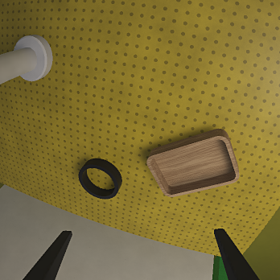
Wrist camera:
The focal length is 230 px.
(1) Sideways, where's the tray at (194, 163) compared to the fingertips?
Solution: Estimate: 8.3 centimetres right.
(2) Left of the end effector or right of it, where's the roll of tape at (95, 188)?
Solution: Left, judging by the image.
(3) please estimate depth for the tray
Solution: 41.3 centimetres, roughly.
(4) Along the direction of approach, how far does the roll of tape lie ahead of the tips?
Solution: 33.5 centimetres.
